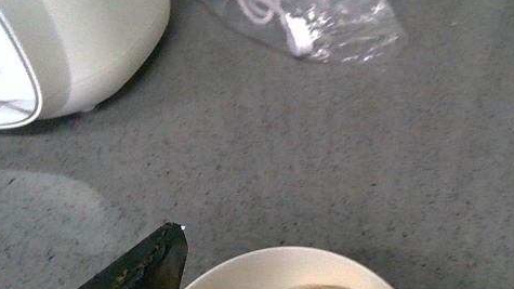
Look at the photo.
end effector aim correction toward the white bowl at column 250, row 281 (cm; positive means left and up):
[3.9, -8.5]
